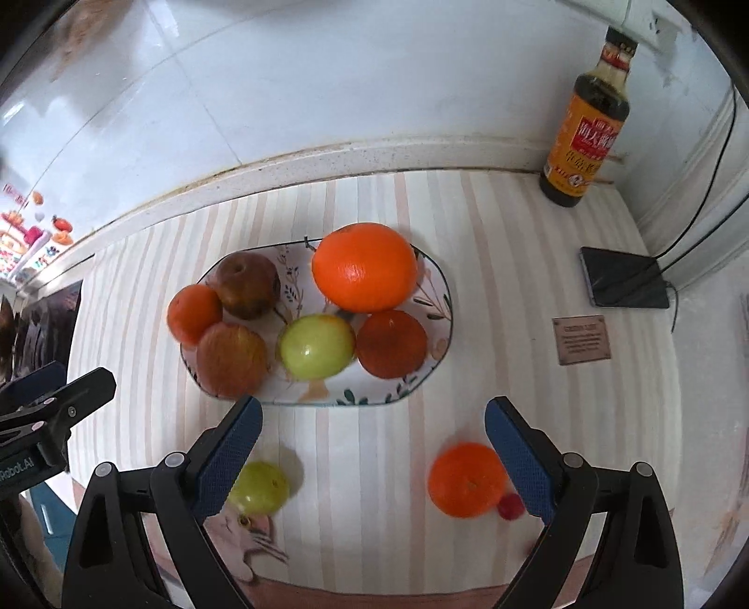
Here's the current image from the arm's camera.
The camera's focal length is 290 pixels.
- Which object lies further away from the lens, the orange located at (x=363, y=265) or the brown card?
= brown card
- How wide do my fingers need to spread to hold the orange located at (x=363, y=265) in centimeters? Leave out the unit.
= 8.0
